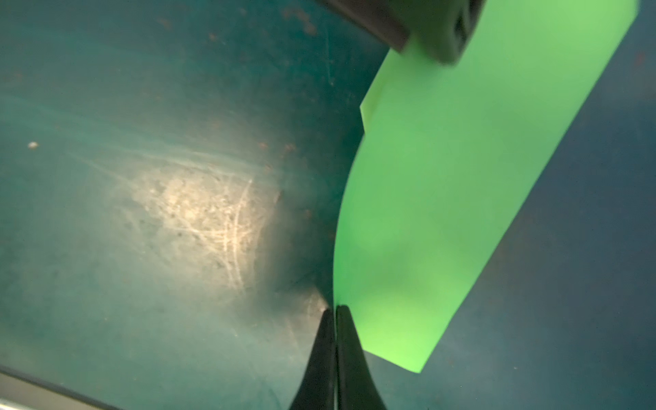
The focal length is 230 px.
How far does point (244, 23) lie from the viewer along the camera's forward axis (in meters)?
0.10

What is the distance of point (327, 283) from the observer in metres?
0.12

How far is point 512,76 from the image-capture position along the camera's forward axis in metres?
0.11

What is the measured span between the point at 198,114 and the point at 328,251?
86mm

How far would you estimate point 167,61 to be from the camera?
0.10 meters

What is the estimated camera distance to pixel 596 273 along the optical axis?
0.14 metres

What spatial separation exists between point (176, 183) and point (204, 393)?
10.5 centimetres

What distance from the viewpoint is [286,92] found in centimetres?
10.6

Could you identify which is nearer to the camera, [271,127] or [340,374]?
[340,374]

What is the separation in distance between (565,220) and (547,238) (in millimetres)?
14

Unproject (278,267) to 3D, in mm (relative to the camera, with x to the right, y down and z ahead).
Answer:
(-26, 36, 117)

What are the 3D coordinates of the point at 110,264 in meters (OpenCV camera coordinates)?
(-0.103, 0.032, 0.108)

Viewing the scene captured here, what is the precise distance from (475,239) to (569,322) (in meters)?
0.09

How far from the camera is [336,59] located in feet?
0.35

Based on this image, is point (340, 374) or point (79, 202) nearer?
point (340, 374)

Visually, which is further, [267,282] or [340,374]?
[267,282]

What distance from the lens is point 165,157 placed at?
0.341 ft

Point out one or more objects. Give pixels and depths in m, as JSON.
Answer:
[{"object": "paper", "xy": [461, 177], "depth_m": 0.119}, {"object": "dark green mat", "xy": [177, 213], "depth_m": 0.108}]
